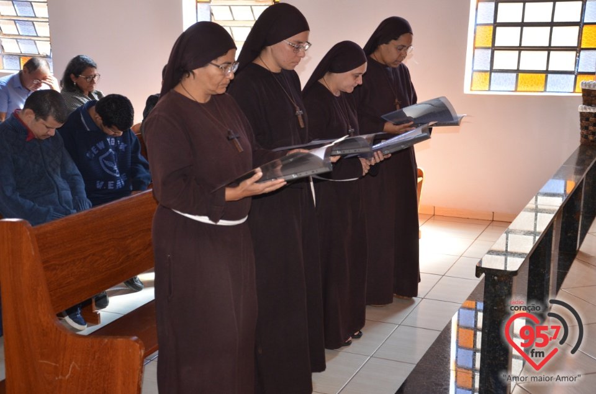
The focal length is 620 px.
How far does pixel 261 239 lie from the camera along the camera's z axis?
9.69ft

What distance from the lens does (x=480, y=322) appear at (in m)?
3.45

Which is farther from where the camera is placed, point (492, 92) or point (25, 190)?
point (492, 92)

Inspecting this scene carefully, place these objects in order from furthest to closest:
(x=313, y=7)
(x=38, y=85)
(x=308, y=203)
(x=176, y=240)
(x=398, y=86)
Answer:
(x=313, y=7) → (x=38, y=85) → (x=398, y=86) → (x=308, y=203) → (x=176, y=240)

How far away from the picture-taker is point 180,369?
2.39 metres

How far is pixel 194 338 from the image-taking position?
2.38 meters

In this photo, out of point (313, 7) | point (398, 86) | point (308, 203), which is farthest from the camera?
point (313, 7)

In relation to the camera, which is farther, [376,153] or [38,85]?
[38,85]

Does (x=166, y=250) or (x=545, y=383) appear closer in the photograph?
(x=166, y=250)

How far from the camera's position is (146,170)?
15.9 ft

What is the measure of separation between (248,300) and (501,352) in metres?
1.10

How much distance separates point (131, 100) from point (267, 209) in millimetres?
6013

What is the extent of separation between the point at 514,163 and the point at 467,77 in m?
1.13

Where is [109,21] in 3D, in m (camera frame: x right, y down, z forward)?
(-2.56, -2.38, 8.38)

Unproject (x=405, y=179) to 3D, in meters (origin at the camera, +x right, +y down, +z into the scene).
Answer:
(0.79, -0.13, 4.57)

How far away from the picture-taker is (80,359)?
2172 mm

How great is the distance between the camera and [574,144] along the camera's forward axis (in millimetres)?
6738

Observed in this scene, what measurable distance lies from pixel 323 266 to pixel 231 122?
1.45m

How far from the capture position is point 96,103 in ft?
14.3

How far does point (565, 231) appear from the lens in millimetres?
5418

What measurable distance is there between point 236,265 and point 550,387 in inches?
75.6

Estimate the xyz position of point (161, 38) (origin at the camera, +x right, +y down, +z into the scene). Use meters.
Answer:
(-1.82, -2.11, 8.21)

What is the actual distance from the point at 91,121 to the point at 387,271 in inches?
93.0
